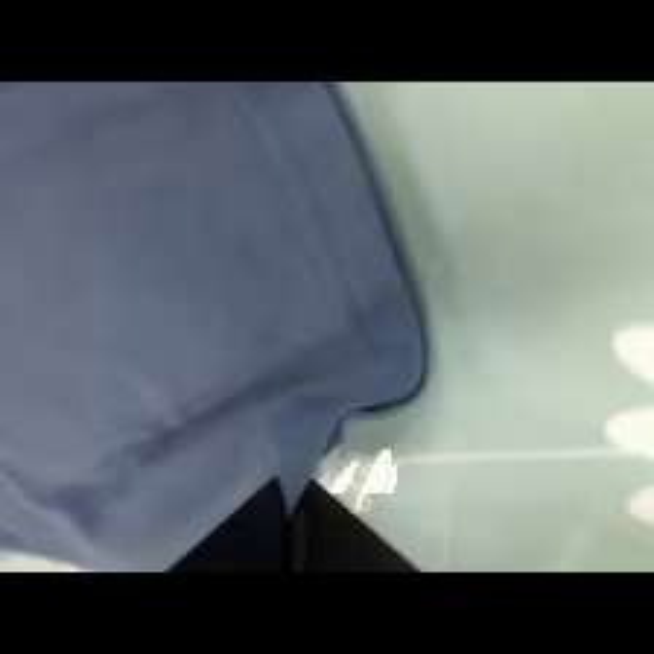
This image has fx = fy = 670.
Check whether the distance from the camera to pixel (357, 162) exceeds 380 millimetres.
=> no
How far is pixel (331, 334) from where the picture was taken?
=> Along the camera's viewing axis, pixel (331, 334) is 198 millimetres out.
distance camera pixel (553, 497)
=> The estimated depth of pixel (553, 497) from the camera is 192 millimetres.
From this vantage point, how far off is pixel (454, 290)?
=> In camera coordinates, pixel (454, 290) has a depth of 174 millimetres.
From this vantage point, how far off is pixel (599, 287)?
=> The depth of pixel (599, 287) is 156 millimetres.
